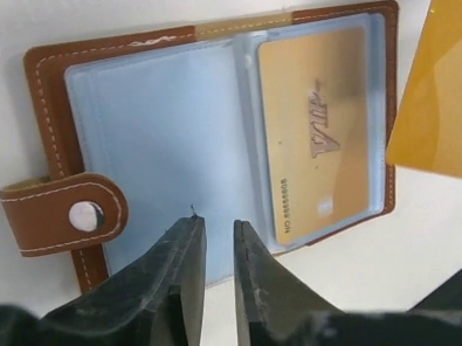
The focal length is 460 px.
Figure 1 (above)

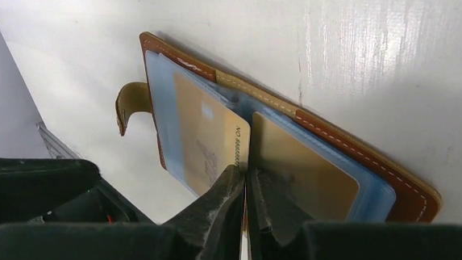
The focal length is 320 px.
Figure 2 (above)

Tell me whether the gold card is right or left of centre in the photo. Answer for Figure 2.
right
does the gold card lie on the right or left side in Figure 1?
right
